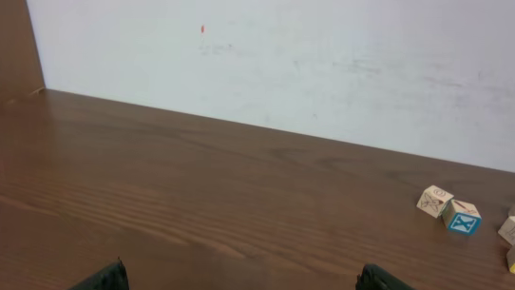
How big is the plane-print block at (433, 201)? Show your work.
Actual span ≈ 3.6 cm
Edges: (427, 212), (441, 189)
Span in pixels = √((441 − 427)² + (212 − 189)²) = 27 px
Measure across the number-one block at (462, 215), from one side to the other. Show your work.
Actual span ≈ 4.0 cm
Edges: (458, 231), (466, 202)
Span in pixels = √((466 − 458)² + (231 − 202)²) = 30 px
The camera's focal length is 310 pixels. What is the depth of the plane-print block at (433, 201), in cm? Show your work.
Distance = focal length × actual span ÷ span in pixels = 310 × 3.6 ÷ 27 = 41.3 cm
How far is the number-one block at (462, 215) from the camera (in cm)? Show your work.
Distance = focal length × actual span ÷ span in pixels = 310 × 4.0 ÷ 30 = 41.3 cm
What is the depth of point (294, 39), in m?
0.530
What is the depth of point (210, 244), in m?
0.337
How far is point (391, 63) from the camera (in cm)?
51.8
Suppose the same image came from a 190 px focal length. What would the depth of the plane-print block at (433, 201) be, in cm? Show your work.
Distance = focal length × actual span ÷ span in pixels = 190 × 3.6 ÷ 27 = 25.3 cm
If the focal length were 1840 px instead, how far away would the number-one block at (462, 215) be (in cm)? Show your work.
Distance = focal length × actual span ÷ span in pixels = 1840 × 4.0 ÷ 30 = 245.3 cm
